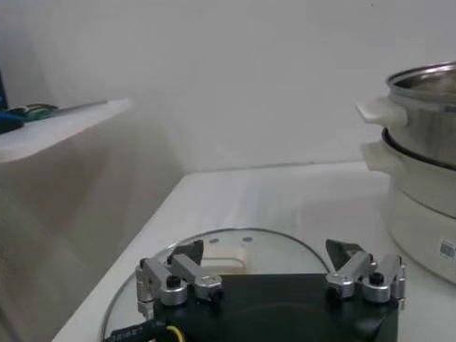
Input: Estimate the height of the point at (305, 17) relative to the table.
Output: It's 31.8 centimeters up.
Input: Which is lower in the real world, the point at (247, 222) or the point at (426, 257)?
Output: The point at (247, 222) is lower.
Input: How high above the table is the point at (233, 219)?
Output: It's 0.0 centimeters up.
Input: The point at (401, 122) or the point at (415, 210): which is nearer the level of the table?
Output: The point at (415, 210) is lower.
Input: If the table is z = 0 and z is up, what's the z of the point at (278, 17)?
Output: Its height is 32.6 centimeters.
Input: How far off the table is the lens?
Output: It's 28.9 centimeters up.
